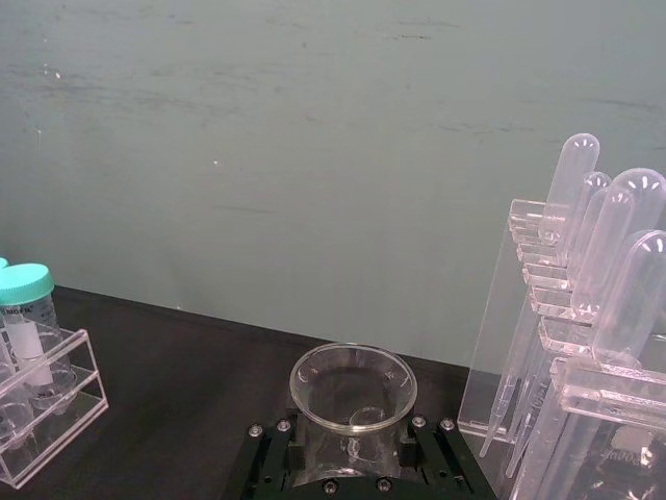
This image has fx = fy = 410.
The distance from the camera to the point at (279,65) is 65.3 cm.
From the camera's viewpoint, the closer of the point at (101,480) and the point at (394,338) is the point at (101,480).
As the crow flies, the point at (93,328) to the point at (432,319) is 59.5 cm.
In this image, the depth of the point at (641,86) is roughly 53.6 cm.
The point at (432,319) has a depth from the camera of 80.8 cm.
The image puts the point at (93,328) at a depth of 41.1 cm.
